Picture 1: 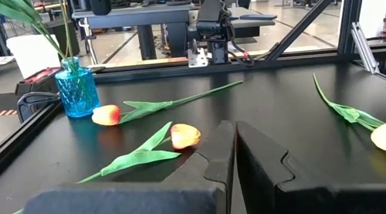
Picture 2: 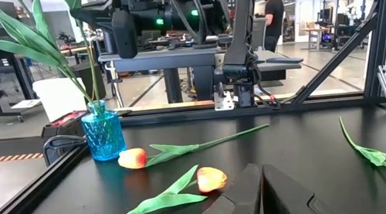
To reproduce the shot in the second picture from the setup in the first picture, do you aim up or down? up
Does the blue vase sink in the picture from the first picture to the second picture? yes
